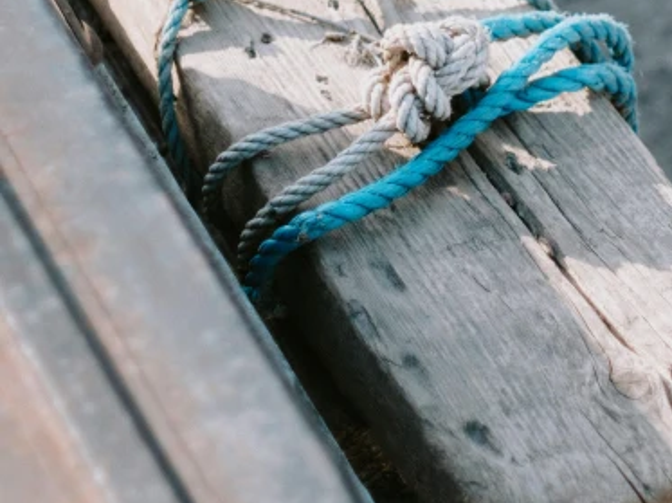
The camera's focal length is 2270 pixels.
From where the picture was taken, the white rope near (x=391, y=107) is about 108.2 centimeters away.
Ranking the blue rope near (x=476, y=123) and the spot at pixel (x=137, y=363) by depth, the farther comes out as the blue rope near (x=476, y=123).
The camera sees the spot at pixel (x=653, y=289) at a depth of 106.1 centimeters.
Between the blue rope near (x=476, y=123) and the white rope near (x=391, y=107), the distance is 4.5 centimeters.
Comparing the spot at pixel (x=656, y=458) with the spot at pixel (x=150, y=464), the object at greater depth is the spot at pixel (x=656, y=458).
